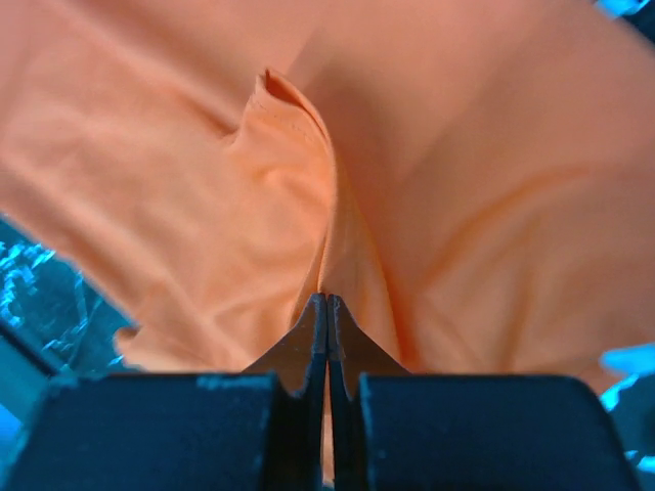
### Is the cloth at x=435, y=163 to your left, gripper-wise?
No.

### How far is the cloth beyond where the jaws currently end, along the gripper axis? Roughly is fine.
Approximately 63 millimetres.

